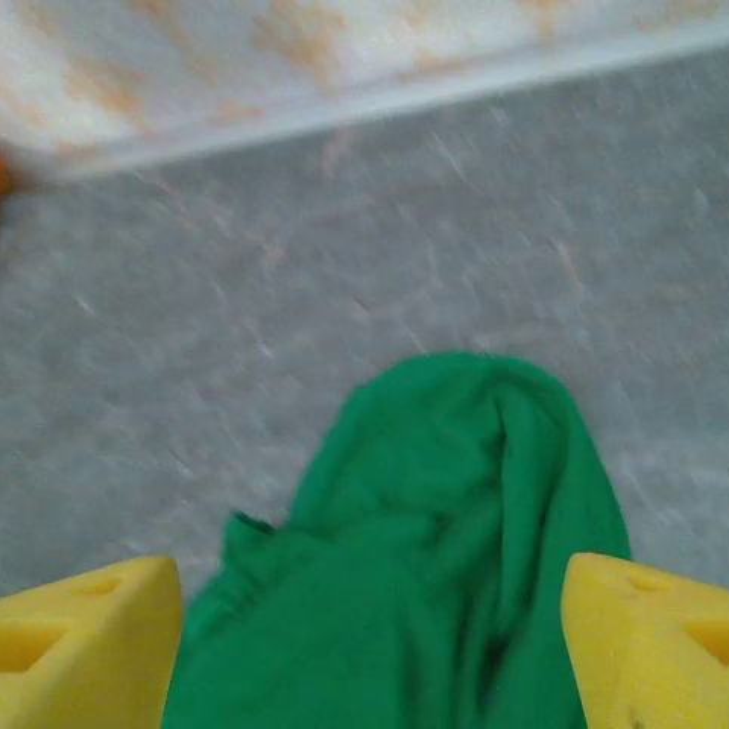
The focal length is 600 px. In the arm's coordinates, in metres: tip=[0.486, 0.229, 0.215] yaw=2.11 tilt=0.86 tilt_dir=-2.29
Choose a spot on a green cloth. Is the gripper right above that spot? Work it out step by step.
Green cloth: at (398, 606)
Where the gripper would land: (506, 580)
Offset right in the picture ≈ -0.042 m
Offset up in the picture ≈ -0.010 m
Picture right, in the arm's axes = (cos(yaw), sin(yaw)) = (cos(2.11), sin(2.11)) = (-0.513, 0.858)
Picture up, in the arm's axes = (-sin(yaw), cos(yaw)) = (-0.858, -0.513)
Move = offset right * picture right + offset up * picture up = -0.042 * (-0.513, 0.858) + (-0.010) * (-0.858, -0.513) = (0.030, -0.031) m
Goal = tip + move = (0.486, 0.229) + (0.030, -0.031) = (0.516, 0.198) m
Length of the move = sqrt(0.030^2 + (-0.031)^2) = 0.043 m
Lined up (within 0.02 m)? 0.043 >= 0.02, so no
